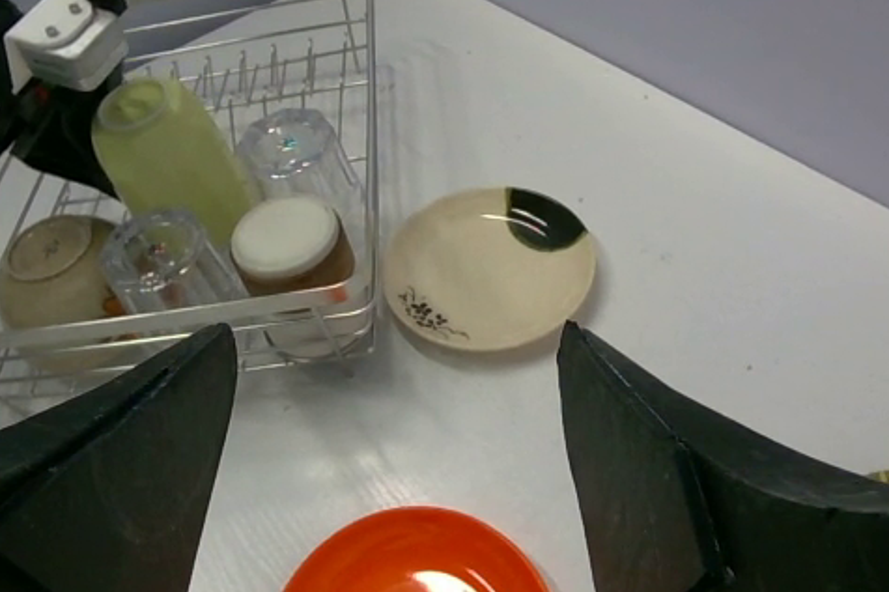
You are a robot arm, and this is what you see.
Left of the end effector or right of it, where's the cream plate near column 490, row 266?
right
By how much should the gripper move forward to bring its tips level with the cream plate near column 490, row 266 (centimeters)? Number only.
25.3
